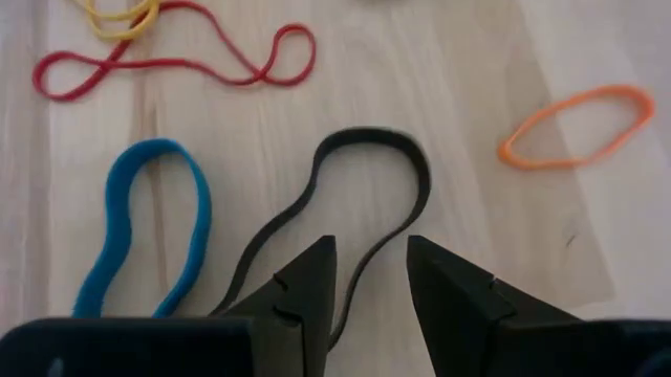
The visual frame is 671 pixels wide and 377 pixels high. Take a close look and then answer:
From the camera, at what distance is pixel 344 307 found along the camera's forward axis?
13.8cm

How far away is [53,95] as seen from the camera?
0.151 m

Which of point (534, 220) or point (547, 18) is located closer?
point (534, 220)

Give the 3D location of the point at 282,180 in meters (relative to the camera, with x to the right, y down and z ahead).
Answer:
(-0.024, -0.004, 0.148)

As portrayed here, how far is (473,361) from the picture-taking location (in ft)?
0.213

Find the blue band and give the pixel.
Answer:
[158, 230]

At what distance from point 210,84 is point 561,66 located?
0.560 ft

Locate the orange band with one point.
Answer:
(571,126)

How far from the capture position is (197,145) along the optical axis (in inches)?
5.91

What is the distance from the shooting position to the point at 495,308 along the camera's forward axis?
6.1cm

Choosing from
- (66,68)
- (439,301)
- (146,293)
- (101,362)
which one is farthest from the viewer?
(66,68)

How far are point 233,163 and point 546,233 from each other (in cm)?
14.1

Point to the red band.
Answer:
(179, 57)

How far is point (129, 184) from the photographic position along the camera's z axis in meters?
0.144

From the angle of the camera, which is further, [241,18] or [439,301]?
[241,18]

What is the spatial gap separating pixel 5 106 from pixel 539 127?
0.244m

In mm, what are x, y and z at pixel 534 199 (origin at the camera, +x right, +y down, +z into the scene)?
(88, 4, 151)

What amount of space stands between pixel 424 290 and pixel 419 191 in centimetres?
6.7

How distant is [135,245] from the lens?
0.458 feet

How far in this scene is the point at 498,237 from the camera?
0.480 ft
